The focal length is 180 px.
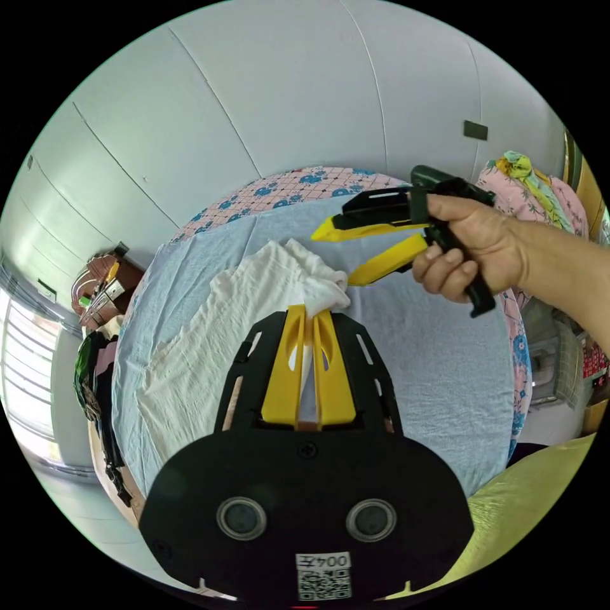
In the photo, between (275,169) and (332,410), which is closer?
(332,410)

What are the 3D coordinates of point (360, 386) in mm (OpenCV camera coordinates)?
(23, 32, 71)

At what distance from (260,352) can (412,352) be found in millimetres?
268

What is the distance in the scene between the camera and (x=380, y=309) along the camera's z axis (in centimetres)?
30.4

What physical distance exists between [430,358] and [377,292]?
0.150 metres

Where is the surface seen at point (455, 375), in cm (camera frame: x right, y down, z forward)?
(24.5, 10.6, 22.2)

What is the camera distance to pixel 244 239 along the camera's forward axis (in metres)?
0.496

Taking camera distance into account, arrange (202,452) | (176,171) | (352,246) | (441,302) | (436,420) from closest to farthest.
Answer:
(202,452), (436,420), (441,302), (352,246), (176,171)

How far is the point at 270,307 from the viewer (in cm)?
36.1

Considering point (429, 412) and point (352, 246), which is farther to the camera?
point (352, 246)

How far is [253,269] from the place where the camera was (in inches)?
16.48

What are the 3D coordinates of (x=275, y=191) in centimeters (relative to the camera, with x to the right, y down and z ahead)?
(-11.9, -45.6, 59.3)

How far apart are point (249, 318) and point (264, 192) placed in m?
0.547

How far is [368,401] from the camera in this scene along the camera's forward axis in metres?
0.065

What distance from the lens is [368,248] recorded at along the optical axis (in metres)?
0.363

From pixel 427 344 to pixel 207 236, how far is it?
2.406 feet

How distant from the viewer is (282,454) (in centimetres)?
4.4

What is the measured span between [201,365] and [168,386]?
131mm

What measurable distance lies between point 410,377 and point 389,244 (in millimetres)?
269

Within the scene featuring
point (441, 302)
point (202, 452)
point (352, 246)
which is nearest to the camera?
point (202, 452)

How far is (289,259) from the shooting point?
406 mm

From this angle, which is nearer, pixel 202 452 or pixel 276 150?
pixel 202 452

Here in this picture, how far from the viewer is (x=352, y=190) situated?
0.485 meters
